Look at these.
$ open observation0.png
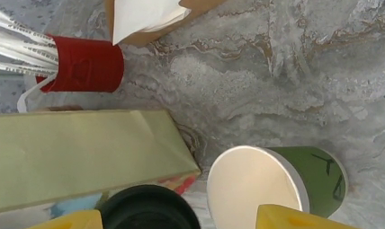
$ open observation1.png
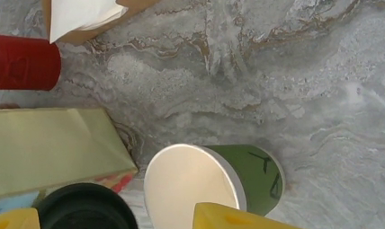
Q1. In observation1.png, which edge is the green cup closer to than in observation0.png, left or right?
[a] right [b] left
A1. [b] left

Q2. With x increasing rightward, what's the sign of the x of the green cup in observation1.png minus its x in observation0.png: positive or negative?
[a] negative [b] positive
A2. [a] negative

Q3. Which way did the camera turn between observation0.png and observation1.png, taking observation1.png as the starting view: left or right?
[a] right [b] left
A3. [b] left

